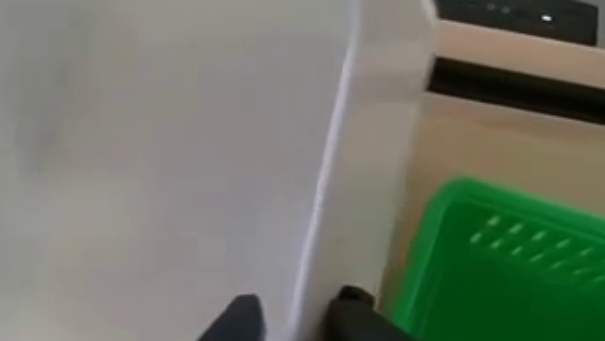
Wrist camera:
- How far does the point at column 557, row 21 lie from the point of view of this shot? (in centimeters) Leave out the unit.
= 64.6
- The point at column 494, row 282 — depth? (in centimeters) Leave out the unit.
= 23.3
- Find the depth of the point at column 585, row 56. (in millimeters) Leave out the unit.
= 286
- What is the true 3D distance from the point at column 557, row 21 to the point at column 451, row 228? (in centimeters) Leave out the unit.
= 51.4
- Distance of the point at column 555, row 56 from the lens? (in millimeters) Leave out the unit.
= 285
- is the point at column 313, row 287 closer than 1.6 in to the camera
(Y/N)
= N
